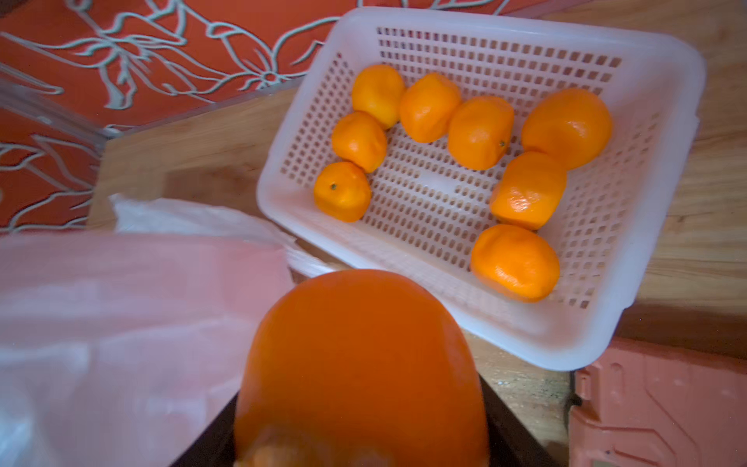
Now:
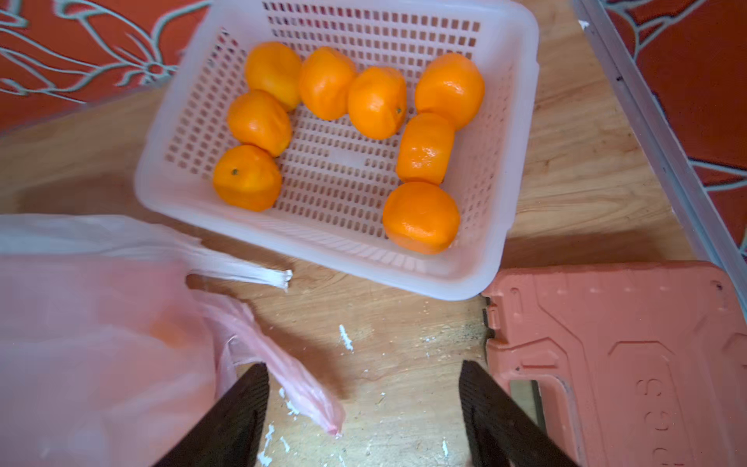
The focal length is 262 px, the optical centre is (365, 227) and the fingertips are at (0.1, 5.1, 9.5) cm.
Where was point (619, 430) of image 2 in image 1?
out of view
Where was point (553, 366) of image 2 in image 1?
[655, 463]
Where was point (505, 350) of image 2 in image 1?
[595, 427]
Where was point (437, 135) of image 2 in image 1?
[545, 180]
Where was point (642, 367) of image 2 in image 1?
out of view
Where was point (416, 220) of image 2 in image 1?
[510, 269]
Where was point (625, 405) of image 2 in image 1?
out of view
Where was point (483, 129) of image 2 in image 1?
[605, 177]
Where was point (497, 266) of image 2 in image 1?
[605, 346]
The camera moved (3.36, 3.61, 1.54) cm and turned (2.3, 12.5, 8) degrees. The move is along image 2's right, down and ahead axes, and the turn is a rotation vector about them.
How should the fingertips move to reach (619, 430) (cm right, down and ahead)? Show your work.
Match in image 1: out of view, so can't triangulate
Depth by eye ≈ 20.2 cm
Right of the camera ≈ 19.7 cm
Down from the camera ≈ 14.6 cm
Offset = (right, down, depth) - fingertips = (19.7, 14.6, 20.2) - (0.1, 5.1, 9.5) = (19.6, 9.5, 10.7) cm
Would closing now pinch that exact spot? no
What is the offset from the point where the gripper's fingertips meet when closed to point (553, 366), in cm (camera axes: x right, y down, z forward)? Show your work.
Match in image 1: (655, 463)
Lens distortion: small, but non-square pixels can throw off triangulation
Depth by eye ≈ 21.7 cm
Right of the camera ≈ 15.7 cm
Down from the camera ≈ 10.8 cm
Offset = (right, down, depth) - fingertips = (15.7, 10.8, 21.7) - (0.1, 5.1, 9.5) = (15.6, 5.7, 12.2) cm
Would closing now pinch that exact spot? no
